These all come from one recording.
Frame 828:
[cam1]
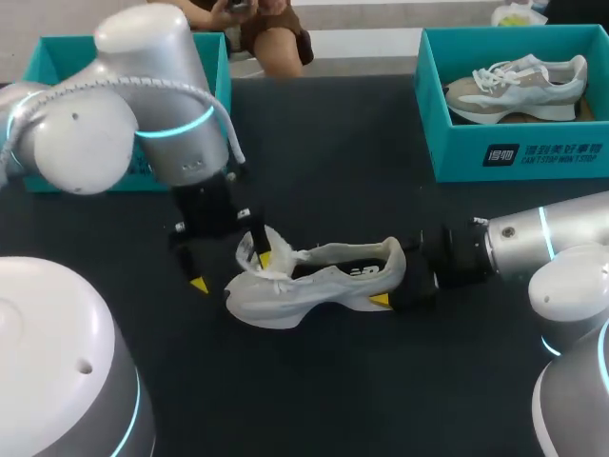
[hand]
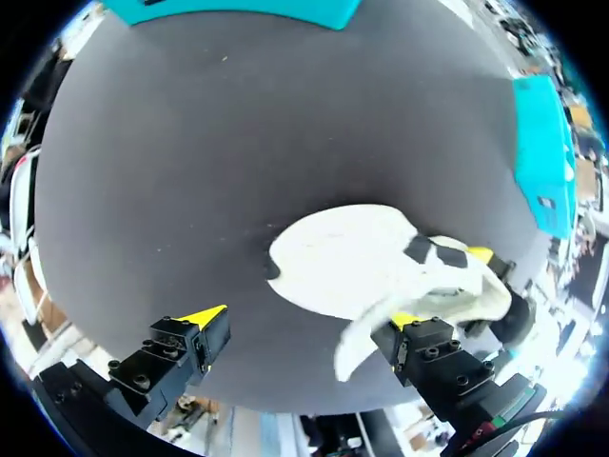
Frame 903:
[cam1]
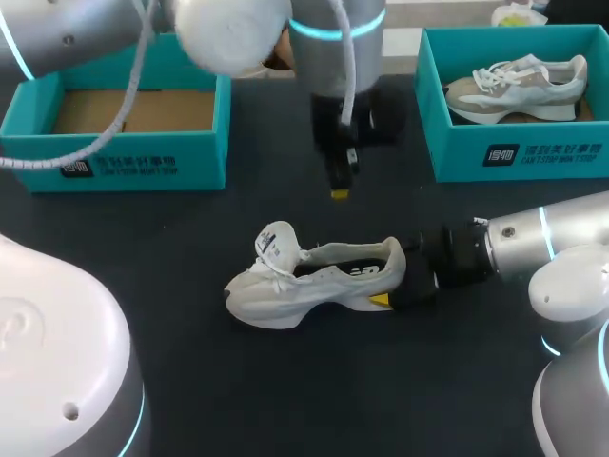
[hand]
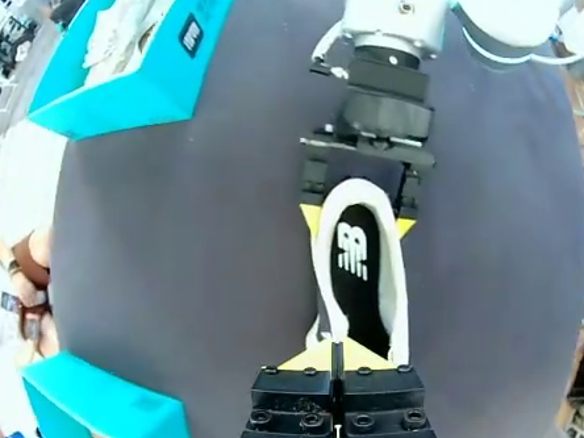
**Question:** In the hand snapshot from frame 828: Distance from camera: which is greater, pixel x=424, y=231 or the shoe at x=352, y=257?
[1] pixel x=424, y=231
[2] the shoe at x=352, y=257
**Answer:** [1] pixel x=424, y=231

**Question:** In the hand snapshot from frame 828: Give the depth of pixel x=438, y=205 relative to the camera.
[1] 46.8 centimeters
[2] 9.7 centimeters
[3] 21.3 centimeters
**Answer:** [3] 21.3 centimeters

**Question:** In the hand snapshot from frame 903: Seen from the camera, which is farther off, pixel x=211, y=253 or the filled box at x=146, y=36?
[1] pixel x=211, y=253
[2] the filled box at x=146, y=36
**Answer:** [2] the filled box at x=146, y=36

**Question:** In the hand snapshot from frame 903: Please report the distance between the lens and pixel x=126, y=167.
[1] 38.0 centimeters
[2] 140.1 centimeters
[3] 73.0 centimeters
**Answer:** [1] 38.0 centimeters

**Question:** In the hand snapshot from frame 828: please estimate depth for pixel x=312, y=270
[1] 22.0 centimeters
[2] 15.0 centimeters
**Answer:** [2] 15.0 centimeters

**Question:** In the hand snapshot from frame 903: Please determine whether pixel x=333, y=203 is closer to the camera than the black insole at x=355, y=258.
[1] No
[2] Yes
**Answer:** [2] Yes

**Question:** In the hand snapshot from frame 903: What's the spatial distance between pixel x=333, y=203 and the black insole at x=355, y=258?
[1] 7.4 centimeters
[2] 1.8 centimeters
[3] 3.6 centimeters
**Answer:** [1] 7.4 centimeters

